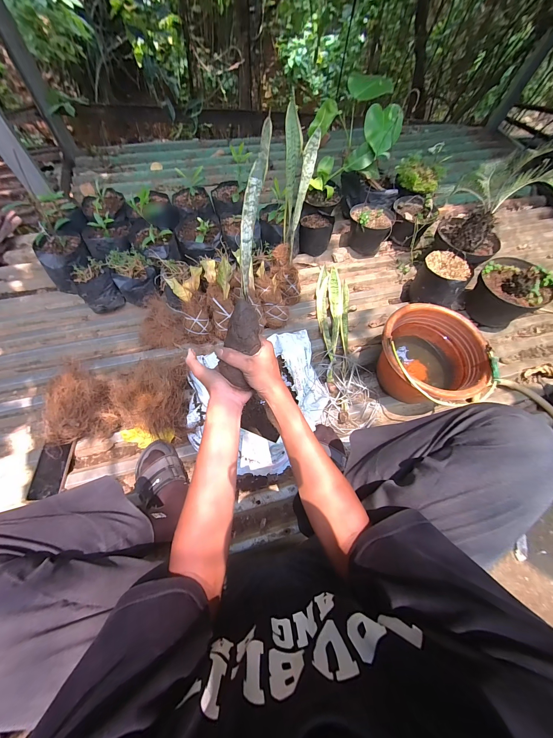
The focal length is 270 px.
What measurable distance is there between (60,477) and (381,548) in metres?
0.744

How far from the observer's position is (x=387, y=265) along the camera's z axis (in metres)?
1.099

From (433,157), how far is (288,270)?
33.55 inches

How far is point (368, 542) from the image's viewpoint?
34.9cm

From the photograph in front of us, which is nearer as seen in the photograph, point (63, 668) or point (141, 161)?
point (63, 668)

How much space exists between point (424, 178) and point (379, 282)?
0.458 meters

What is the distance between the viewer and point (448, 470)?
1.121 ft

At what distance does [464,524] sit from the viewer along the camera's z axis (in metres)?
0.331

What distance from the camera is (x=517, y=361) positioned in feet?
3.037

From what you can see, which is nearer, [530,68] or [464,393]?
[464,393]

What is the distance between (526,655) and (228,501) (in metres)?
0.322

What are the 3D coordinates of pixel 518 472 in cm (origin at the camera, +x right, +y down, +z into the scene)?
(26.8, 11.5, 30.1)

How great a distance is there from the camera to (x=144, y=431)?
73.7 cm

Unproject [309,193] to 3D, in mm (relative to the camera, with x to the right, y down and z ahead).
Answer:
(127, -682, 1057)

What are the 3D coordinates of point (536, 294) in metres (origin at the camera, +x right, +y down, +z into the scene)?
(0.834, -0.239, 0.869)

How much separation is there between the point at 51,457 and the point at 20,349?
0.426m

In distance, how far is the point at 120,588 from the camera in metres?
0.333

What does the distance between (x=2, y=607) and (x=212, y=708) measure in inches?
8.22

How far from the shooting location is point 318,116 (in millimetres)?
944

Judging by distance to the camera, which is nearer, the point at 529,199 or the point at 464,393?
the point at 464,393

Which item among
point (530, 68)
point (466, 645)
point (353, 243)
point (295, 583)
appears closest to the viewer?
point (466, 645)

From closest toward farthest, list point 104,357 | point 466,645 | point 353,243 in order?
point 466,645
point 104,357
point 353,243

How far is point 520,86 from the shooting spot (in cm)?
156.4
